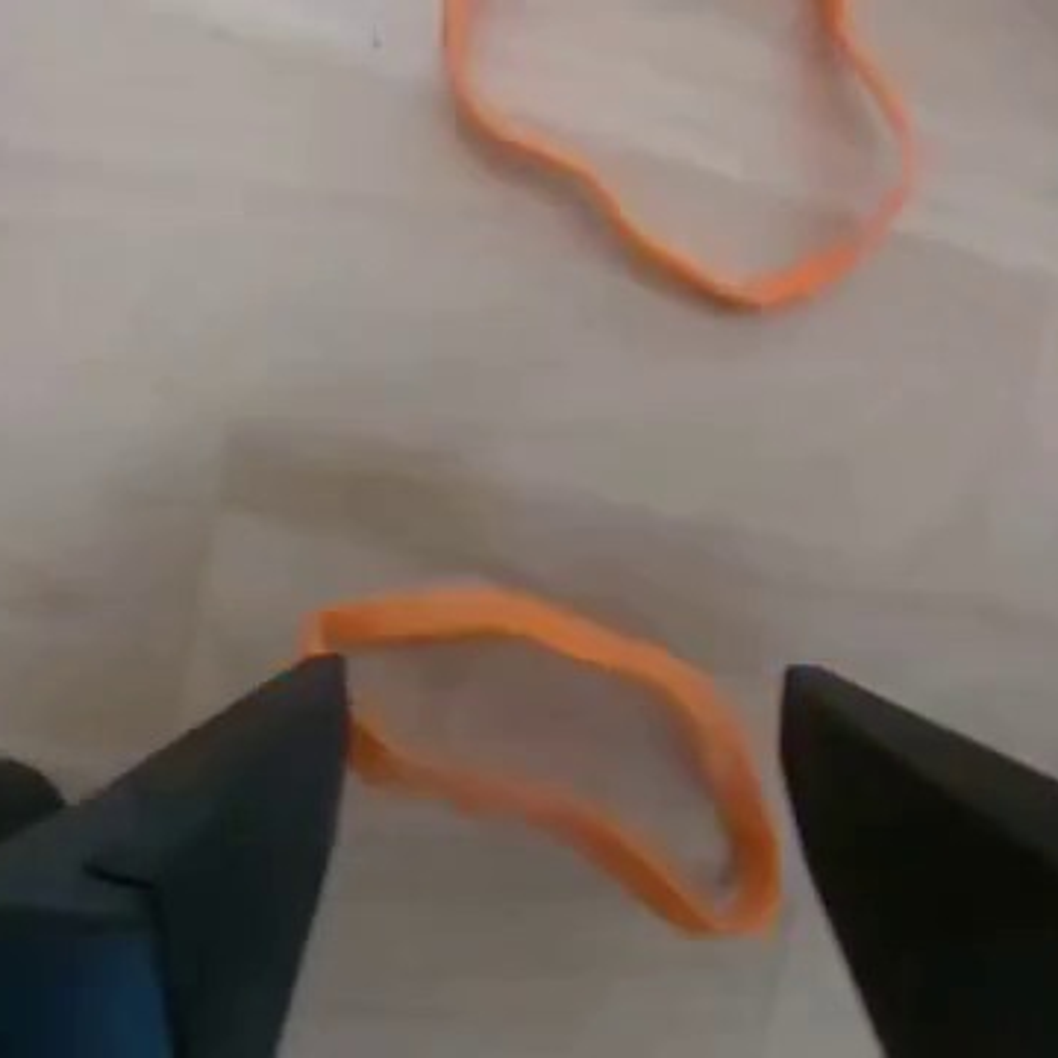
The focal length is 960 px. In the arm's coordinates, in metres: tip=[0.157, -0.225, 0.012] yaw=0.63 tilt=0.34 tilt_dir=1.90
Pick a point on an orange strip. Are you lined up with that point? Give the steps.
Orange strip: at (762, 292)
Where the gripper would land: (548, 664)
Gap right in the image ≈ 0.029 m
Gap up in the image ≈ 0.051 m
Image right, in the arm's axes = (cos(yaw), sin(yaw)) = (cos(0.63), sin(0.63)) = (0.808, 0.589)
Image up, in the arm's axes = (-sin(yaw), cos(yaw)) = (-0.589, 0.808)
Move = gap right × image right + gap up × image up = 0.029 × (0.808, 0.589) + 0.051 × (-0.589, 0.808) = (-0.007, 0.058) m
New position = tip + move = (0.157, -0.225) + (-0.007, 0.058) = (0.150, -0.167) m
Length of the move = √((-0.007)² + 0.058²) = 0.058 m
Lined up (within 0.02 m)? 0.058 ≥ 0.02, so no
